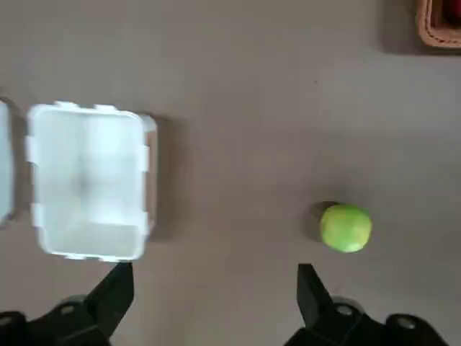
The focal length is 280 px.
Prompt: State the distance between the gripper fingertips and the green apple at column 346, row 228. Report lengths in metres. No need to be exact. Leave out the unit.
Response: 0.36

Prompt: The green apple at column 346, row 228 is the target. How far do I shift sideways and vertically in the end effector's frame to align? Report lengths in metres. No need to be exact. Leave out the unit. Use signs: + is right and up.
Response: [0.19, -0.07]

